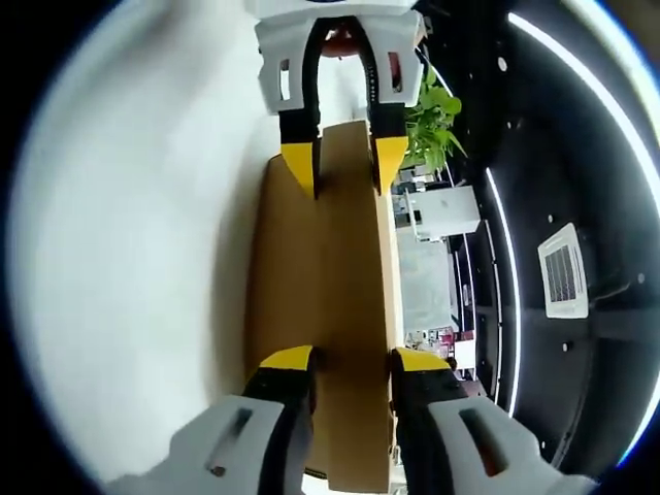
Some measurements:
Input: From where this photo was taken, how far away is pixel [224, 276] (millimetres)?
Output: Around 160 mm
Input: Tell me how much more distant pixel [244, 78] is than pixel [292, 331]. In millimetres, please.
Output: Around 53 mm
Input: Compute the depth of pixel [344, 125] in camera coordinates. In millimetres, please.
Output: Around 172 mm
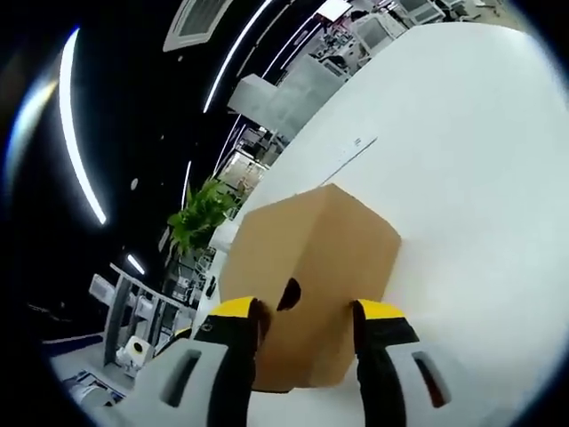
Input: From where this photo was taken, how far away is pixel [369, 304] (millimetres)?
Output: Around 97 mm
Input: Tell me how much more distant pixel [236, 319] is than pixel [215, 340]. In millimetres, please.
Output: Around 20 mm
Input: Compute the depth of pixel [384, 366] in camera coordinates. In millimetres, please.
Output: Around 45 mm
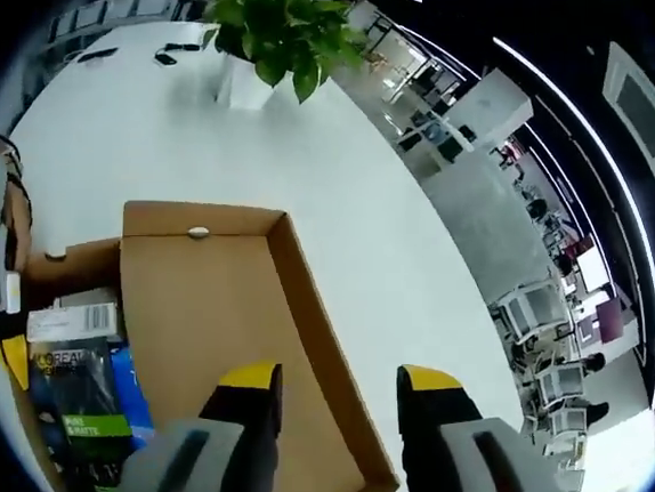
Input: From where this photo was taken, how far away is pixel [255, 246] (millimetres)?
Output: Around 227 mm
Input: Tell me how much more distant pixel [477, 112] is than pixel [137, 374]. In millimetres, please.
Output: Around 3346 mm
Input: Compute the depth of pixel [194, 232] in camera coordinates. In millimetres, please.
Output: Around 184 mm
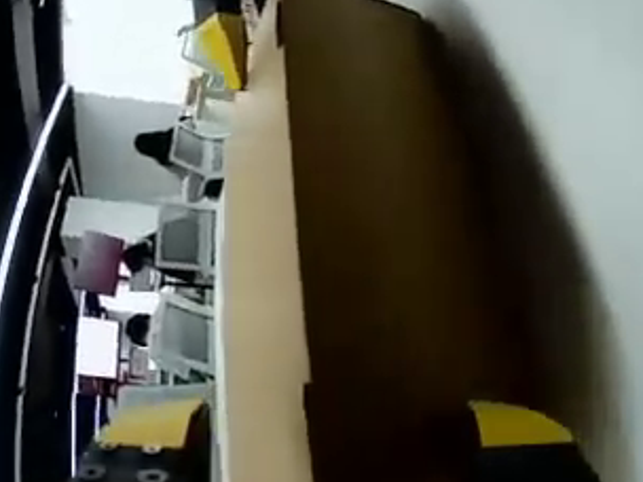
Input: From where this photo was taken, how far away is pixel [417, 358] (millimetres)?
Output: Around 136 mm
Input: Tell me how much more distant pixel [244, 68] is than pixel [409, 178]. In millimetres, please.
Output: Around 79 mm
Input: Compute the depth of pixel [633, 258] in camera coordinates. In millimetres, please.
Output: Around 120 mm
